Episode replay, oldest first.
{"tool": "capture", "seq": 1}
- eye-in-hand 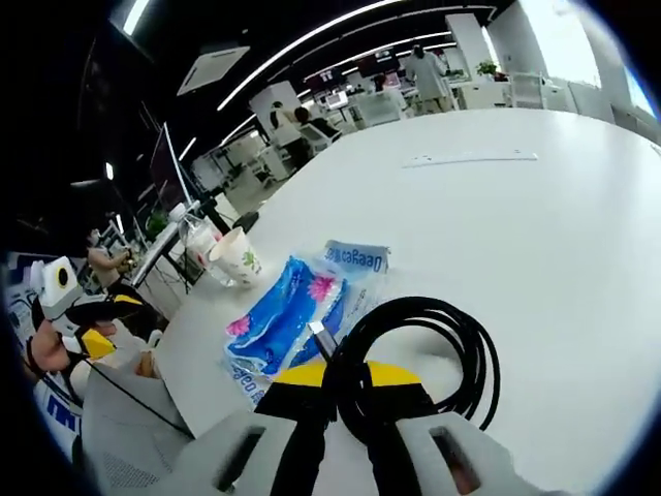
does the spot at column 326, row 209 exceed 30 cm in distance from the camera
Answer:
Yes
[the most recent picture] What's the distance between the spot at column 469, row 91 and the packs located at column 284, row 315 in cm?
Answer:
322.8 cm
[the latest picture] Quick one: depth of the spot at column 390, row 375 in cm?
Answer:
8.3 cm
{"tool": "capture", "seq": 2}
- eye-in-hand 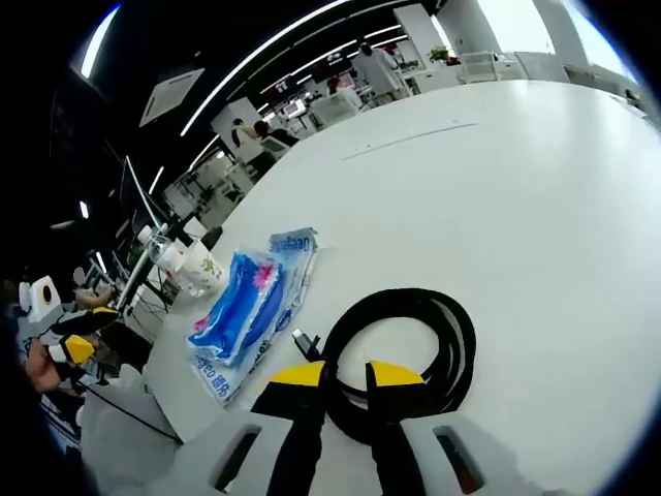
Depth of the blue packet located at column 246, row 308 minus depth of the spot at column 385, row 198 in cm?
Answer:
-4.2 cm
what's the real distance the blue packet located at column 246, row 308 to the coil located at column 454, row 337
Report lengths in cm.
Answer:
20.4 cm
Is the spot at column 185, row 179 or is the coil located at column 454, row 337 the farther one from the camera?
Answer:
The spot at column 185, row 179
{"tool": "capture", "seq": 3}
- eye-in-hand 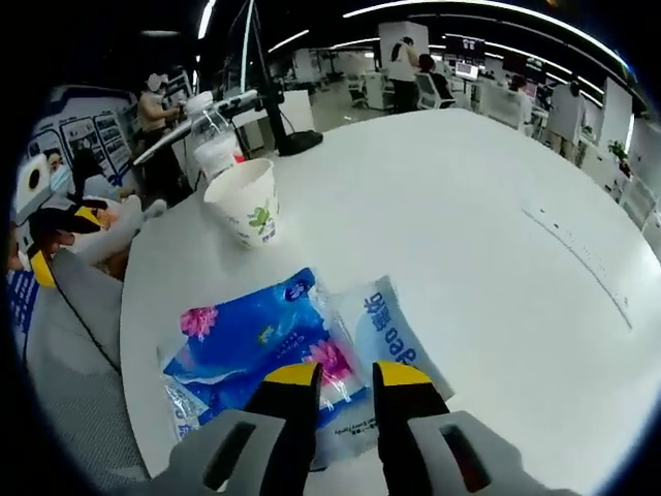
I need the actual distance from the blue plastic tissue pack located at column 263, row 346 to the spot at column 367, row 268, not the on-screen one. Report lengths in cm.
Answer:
11.4 cm
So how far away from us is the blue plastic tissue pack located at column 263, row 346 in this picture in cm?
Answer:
12.6 cm
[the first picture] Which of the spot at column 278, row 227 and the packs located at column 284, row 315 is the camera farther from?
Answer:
The spot at column 278, row 227
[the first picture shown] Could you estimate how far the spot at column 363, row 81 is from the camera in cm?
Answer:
247.9 cm
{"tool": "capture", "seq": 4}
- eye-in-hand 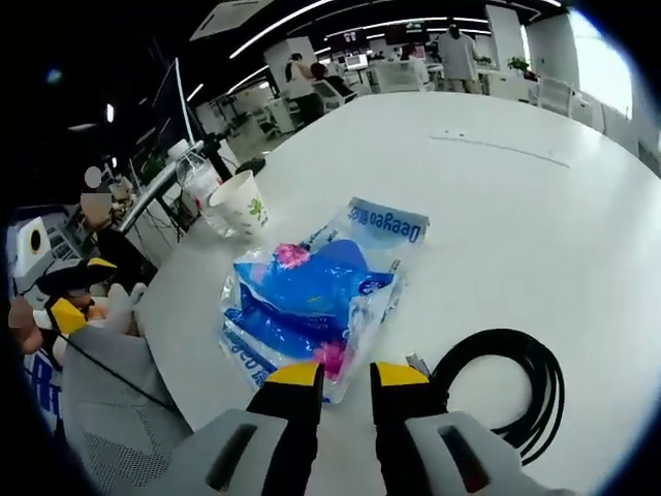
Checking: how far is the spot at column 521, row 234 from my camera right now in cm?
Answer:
17.2 cm
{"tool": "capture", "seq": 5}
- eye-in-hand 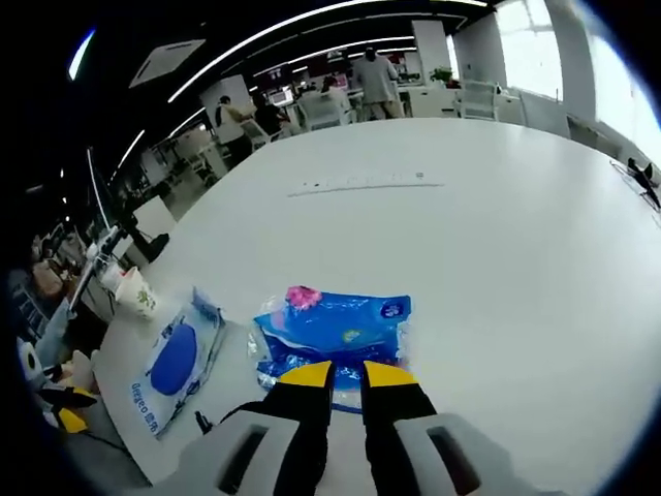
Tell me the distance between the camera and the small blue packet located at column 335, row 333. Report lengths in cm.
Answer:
18.1 cm
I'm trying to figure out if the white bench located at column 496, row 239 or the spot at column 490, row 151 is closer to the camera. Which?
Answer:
The white bench located at column 496, row 239
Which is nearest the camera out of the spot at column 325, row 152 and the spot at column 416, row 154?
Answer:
The spot at column 416, row 154
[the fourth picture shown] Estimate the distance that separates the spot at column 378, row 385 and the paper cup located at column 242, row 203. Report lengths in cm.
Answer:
24.7 cm
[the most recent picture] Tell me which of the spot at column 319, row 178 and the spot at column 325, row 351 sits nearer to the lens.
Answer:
The spot at column 325, row 351
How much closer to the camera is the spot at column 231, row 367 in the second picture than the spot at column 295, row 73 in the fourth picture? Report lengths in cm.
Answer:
200.3 cm
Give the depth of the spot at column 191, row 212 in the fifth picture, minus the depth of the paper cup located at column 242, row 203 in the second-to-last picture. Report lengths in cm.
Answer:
32.7 cm
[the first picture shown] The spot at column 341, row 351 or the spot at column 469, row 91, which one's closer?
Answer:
The spot at column 341, row 351
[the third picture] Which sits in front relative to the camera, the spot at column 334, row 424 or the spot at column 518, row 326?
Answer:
The spot at column 334, row 424
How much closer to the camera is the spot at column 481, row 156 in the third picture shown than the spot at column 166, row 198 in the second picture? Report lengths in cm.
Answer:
325.1 cm
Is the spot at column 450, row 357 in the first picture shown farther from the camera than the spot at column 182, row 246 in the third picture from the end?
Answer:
No
